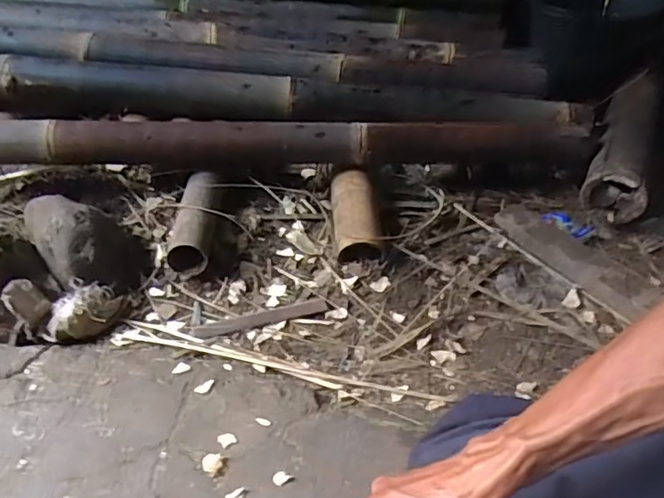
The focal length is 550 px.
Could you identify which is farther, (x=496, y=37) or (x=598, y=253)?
(x=496, y=37)

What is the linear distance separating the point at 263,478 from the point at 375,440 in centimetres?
13.5

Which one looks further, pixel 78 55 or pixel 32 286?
pixel 78 55

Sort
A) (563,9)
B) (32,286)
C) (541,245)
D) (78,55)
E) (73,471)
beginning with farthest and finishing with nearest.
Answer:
1. (563,9)
2. (78,55)
3. (541,245)
4. (32,286)
5. (73,471)

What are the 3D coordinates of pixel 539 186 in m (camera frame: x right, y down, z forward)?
(0.402, -0.121, 1.103)

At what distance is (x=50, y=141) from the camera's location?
0.840 metres

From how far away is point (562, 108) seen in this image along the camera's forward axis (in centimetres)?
104.0

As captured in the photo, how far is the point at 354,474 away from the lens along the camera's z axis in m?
0.619

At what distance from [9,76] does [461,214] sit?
0.840 m

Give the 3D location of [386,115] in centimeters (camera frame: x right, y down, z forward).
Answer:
(9.5, -23.6, 98.8)

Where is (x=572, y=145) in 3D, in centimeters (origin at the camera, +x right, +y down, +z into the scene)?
(42.5, -18.3, 100.8)

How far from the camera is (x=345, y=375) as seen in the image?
2.463 feet

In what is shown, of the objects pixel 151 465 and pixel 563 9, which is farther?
pixel 563 9

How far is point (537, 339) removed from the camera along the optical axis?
81.2 cm

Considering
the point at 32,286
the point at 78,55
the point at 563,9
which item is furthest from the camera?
the point at 563,9

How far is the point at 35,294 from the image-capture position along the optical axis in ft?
2.567

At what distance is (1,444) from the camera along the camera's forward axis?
631 mm

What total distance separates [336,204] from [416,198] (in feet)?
0.633

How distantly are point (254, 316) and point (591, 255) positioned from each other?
1.802 feet

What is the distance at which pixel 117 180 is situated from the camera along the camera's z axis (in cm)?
95.7

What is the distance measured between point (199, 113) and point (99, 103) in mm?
191

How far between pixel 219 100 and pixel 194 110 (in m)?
0.056

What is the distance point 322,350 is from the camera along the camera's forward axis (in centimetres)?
77.5
